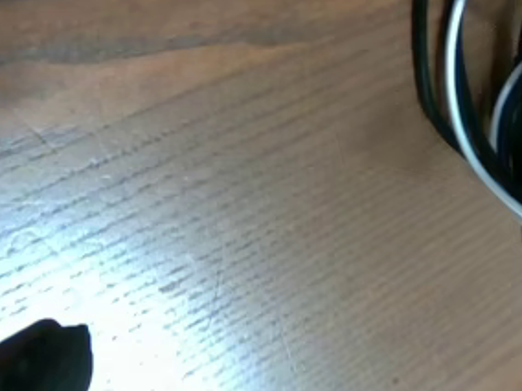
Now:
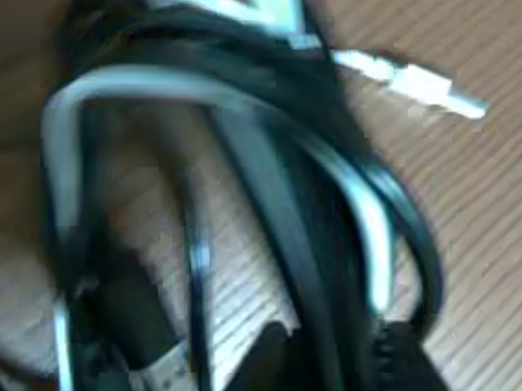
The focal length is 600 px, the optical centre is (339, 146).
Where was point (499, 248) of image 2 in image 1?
out of view
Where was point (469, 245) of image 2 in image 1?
out of view
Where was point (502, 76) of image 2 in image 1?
out of view
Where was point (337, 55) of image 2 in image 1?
out of view
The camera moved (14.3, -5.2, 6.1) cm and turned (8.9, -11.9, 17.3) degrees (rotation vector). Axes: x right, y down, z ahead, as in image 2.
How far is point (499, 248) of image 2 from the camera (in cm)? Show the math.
Same point in image 1: out of view, so can't triangulate
Depth by eye ≈ 18.9 cm
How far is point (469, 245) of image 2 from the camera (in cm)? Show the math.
Same point in image 1: out of view, so can't triangulate
Depth by eye ≈ 18.5 cm
